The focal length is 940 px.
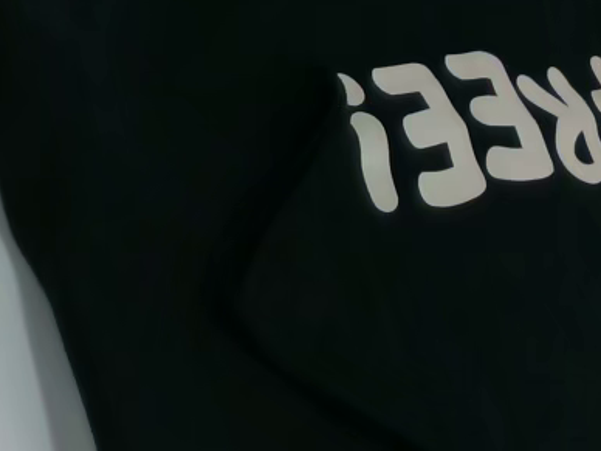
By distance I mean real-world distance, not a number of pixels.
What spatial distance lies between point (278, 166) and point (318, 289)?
0.04m

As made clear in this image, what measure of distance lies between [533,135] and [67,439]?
0.22m

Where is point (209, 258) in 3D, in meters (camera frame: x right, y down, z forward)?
(-0.024, 0.009, 0.248)

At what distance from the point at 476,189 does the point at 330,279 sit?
0.08m

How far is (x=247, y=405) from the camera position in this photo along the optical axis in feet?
0.78

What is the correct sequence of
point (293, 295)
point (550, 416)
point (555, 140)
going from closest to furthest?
point (293, 295) → point (550, 416) → point (555, 140)

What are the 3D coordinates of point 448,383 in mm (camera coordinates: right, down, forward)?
(43, 47, 282)

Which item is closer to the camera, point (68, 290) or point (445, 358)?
point (68, 290)

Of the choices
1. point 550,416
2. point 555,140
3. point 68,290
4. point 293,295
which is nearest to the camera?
point 68,290

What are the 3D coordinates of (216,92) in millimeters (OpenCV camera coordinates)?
(-25, -39, 276)

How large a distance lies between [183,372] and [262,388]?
24 millimetres

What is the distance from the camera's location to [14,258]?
0.733 ft

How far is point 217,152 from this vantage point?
0.27 m

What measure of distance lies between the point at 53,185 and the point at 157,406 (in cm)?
6.0

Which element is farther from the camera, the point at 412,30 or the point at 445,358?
the point at 412,30

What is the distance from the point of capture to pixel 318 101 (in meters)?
0.30

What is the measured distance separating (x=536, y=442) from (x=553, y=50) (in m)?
0.17

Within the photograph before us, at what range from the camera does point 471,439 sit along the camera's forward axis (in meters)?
0.28

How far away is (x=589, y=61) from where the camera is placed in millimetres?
410

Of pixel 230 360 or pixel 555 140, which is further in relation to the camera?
pixel 555 140

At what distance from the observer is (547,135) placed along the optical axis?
1.208 ft

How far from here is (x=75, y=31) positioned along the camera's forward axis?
252mm

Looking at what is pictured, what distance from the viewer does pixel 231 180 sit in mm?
265
